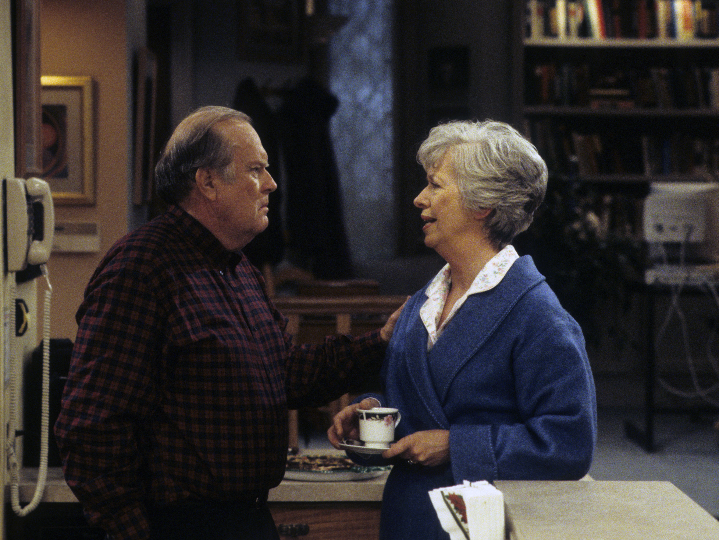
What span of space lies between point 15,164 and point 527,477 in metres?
2.11

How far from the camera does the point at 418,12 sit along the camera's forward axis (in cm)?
1130

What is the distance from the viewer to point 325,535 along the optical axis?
424cm

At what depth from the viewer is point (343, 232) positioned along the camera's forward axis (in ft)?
33.6

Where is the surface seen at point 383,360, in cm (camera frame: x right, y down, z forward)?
(5, 20, 361)

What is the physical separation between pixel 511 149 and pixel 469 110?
8.50m

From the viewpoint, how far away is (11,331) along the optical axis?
410 cm

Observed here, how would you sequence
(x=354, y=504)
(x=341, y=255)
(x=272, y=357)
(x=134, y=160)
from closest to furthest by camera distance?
(x=272, y=357) < (x=354, y=504) < (x=134, y=160) < (x=341, y=255)

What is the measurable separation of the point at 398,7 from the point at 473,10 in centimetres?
57

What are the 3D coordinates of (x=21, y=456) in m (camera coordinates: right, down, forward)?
(-0.92, 0.51, 4.41)

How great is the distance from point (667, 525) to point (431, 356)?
3.34 ft

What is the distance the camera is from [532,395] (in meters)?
2.83

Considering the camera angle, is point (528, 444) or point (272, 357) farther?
point (272, 357)

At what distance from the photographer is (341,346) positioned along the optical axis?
376 cm

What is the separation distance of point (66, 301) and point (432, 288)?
14.3 ft

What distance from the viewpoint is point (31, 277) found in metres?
4.41

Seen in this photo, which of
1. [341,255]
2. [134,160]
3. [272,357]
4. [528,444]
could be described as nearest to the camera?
[528,444]

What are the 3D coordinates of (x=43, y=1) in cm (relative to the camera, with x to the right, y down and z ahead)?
(-143, -121, 732)

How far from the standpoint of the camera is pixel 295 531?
4.22 metres

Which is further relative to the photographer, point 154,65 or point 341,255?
point 341,255

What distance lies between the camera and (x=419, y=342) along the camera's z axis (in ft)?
10.3

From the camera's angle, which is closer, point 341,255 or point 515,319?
point 515,319

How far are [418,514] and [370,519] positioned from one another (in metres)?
1.21
